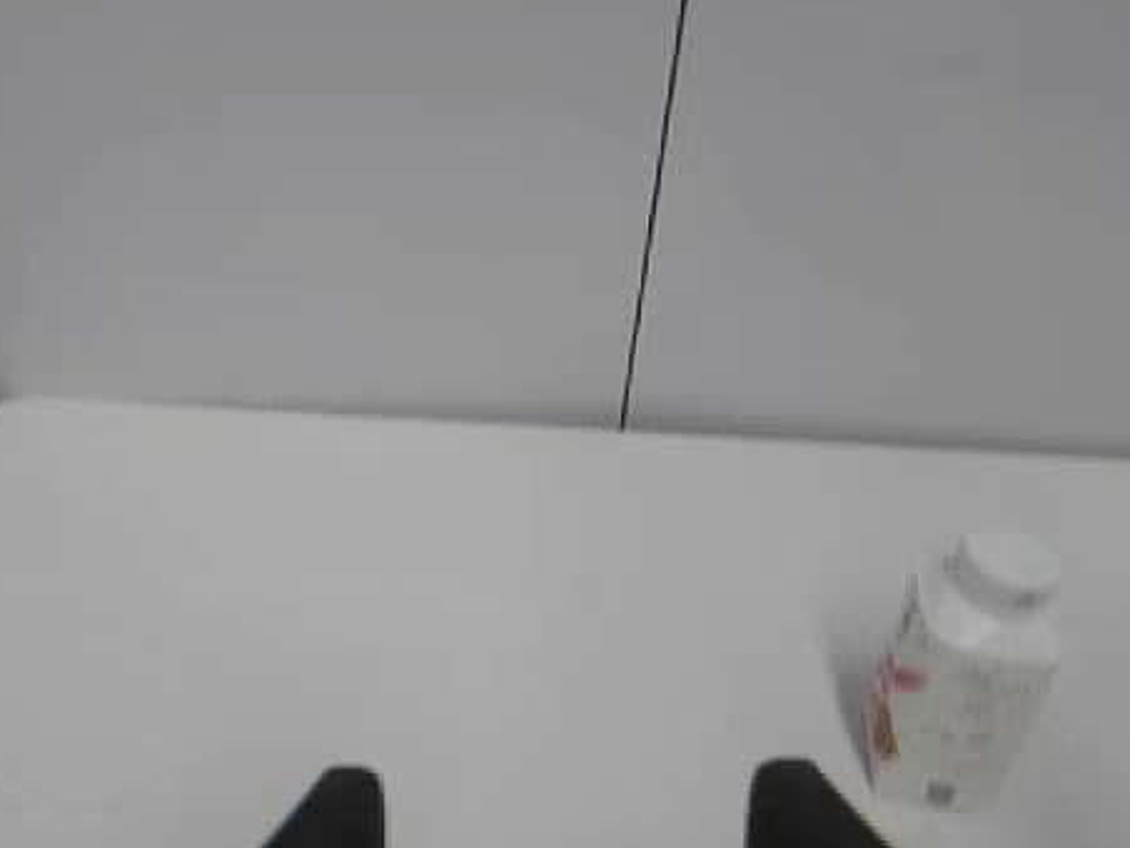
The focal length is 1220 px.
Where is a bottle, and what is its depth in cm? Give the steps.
Location: (961, 707)
Edges: (916, 799), (1019, 534)
Size in pixels = sqrt((1019 - 916)^2 + (799 - 534)^2) = 284 px
Actual size ≈ 11.1 cm
Depth = focal length * actual size / size in pixels = 1220 * 11.1 / 284 = 47.7 cm
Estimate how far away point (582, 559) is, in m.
0.595
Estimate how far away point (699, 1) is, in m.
0.570
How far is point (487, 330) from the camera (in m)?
0.661
